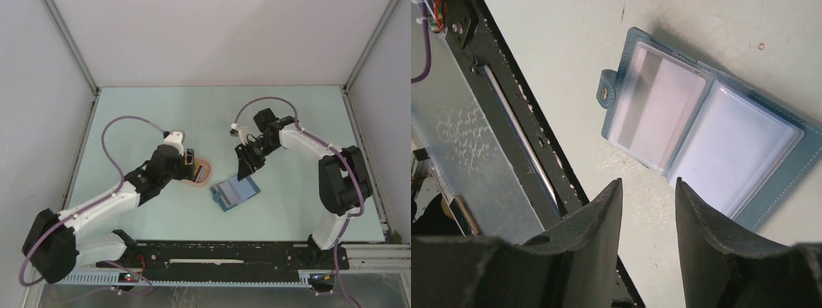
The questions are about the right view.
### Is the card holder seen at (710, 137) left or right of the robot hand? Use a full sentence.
To line up with the card holder seen at (710, 137), the gripper must shift right.

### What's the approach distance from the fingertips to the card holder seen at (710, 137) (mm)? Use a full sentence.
The gripper's remaining advance to be level with the card holder seen at (710, 137) is 53 mm.

